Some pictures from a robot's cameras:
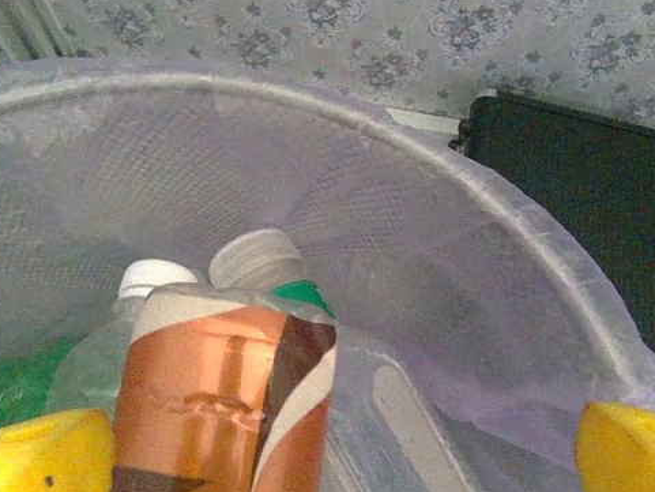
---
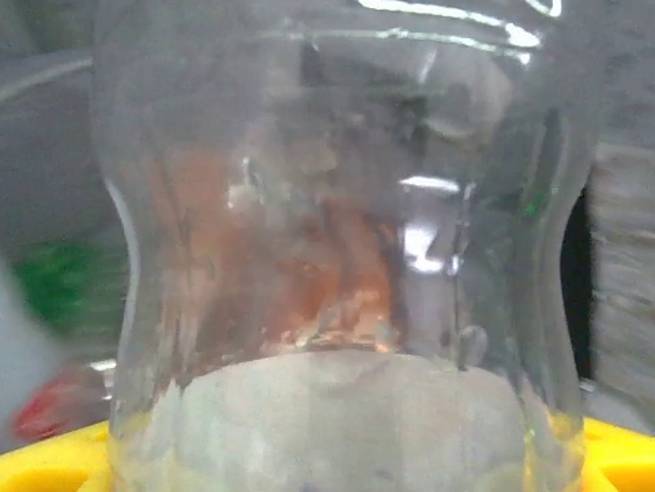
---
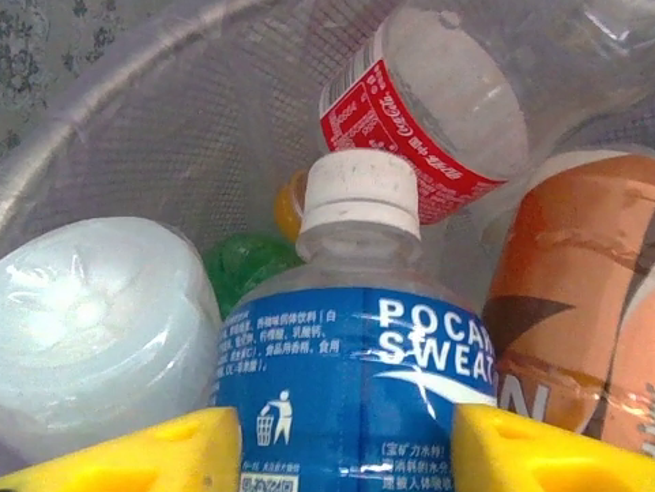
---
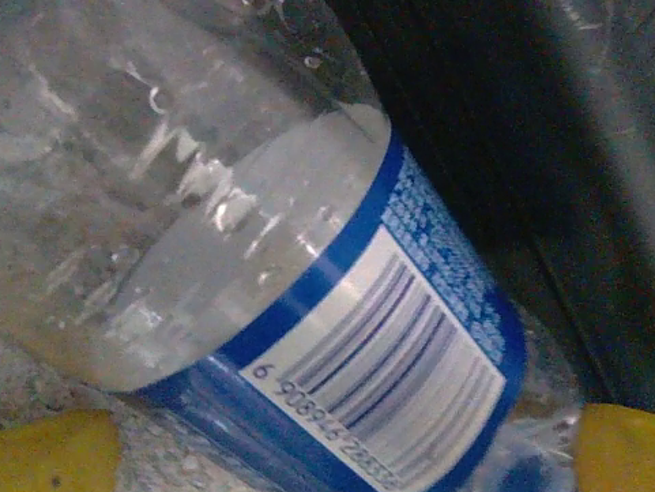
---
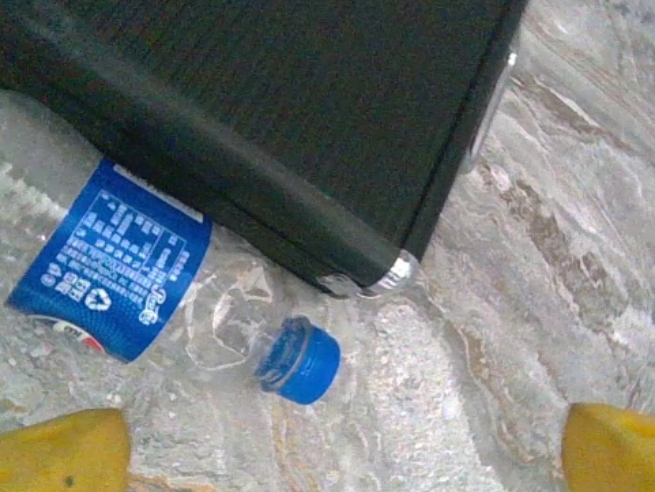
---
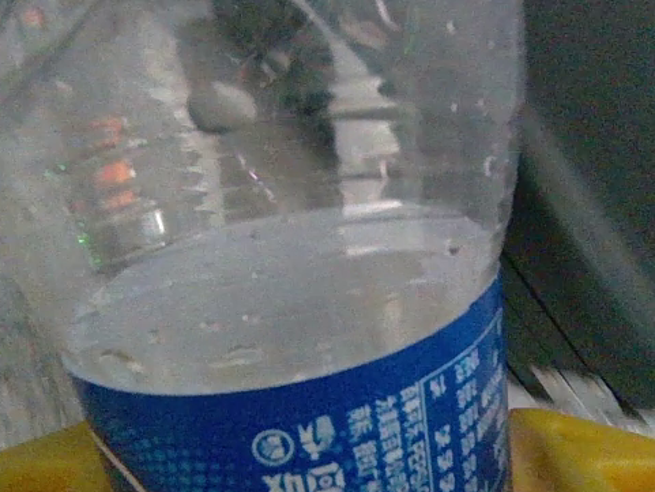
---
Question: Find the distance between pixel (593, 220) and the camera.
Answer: 107 mm.

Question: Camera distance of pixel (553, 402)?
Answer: 137 mm.

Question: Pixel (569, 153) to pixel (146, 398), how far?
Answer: 90 mm.

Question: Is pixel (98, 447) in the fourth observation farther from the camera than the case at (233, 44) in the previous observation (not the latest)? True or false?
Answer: False.

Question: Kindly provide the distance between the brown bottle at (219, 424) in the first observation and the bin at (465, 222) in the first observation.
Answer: 90 mm.

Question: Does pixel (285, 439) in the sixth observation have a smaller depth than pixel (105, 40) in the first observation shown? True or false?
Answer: True.

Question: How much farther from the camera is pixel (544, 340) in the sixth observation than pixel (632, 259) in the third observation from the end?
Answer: 32 mm.

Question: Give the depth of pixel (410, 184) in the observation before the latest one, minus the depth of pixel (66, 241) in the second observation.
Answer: -123 mm.

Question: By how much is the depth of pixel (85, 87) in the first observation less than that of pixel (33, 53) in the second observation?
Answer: 421 mm.

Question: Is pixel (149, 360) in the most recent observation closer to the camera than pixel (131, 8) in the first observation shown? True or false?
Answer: True.

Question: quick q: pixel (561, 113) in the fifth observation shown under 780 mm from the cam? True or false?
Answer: True.

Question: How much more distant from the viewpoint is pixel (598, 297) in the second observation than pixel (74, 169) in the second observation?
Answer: 214 mm.

